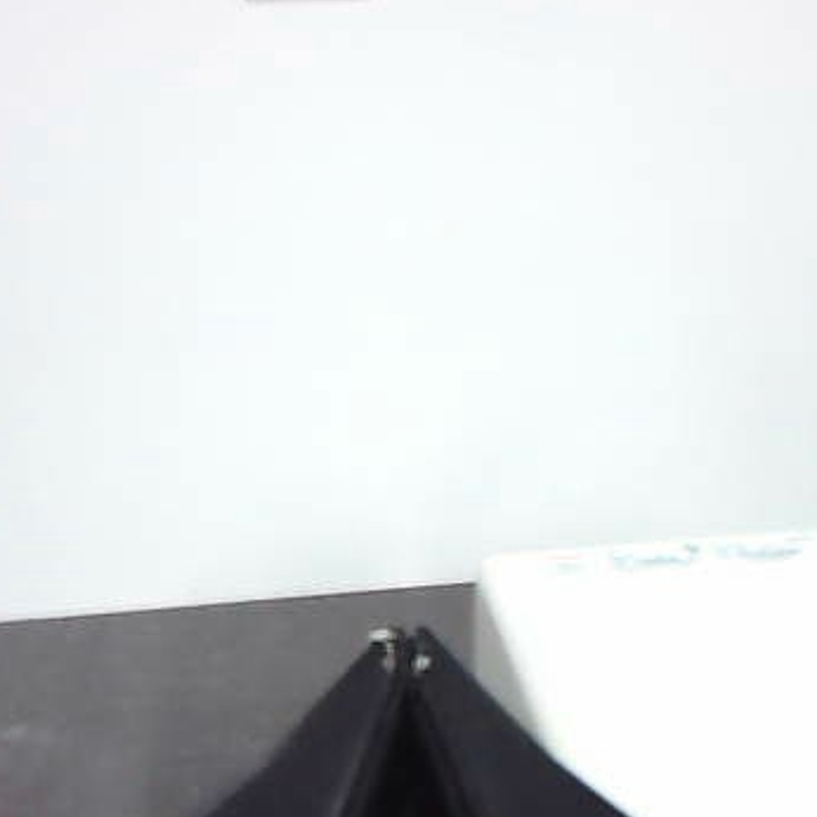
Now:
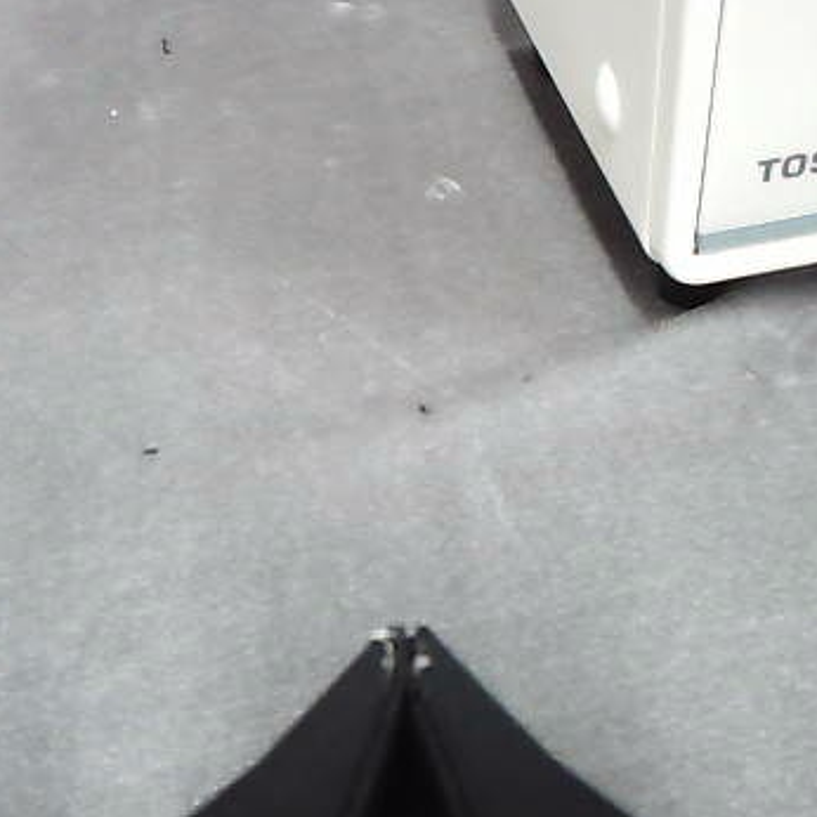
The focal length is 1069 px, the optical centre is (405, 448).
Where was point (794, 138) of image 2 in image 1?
out of view
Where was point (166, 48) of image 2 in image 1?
out of view
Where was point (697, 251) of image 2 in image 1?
out of view
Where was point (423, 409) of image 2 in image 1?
out of view
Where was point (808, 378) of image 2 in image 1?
out of view
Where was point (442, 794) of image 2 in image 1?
on the gripper
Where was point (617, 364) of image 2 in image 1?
out of view
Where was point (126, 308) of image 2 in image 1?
out of view
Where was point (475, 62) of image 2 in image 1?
out of view
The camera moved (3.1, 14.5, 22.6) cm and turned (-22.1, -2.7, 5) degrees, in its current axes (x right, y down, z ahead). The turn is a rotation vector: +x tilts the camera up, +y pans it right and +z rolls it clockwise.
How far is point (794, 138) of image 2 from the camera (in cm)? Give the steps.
In image 1: out of view, so can't triangulate
Estimated depth ≈ 25.3 cm
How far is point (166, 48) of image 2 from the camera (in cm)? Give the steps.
In image 1: out of view, so can't triangulate
Estimated depth ≈ 44.7 cm
